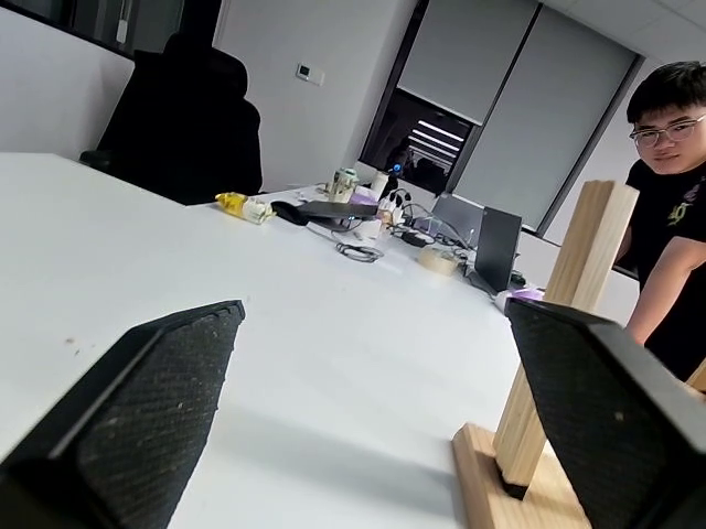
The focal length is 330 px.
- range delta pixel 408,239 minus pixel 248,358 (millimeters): 929
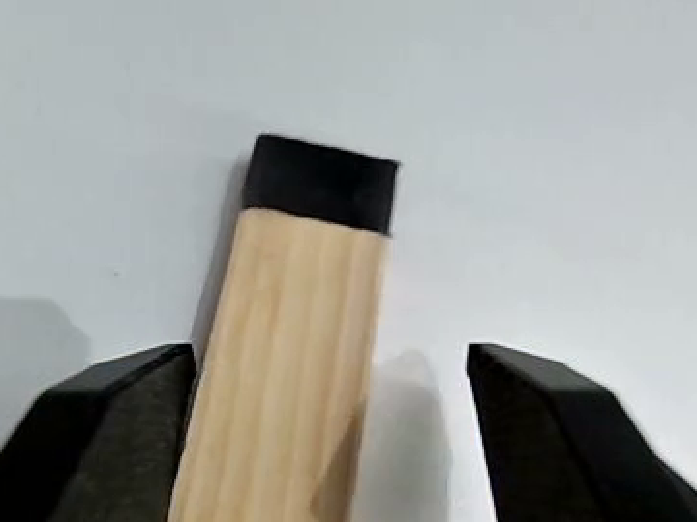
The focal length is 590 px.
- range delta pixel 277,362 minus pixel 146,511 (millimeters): 22
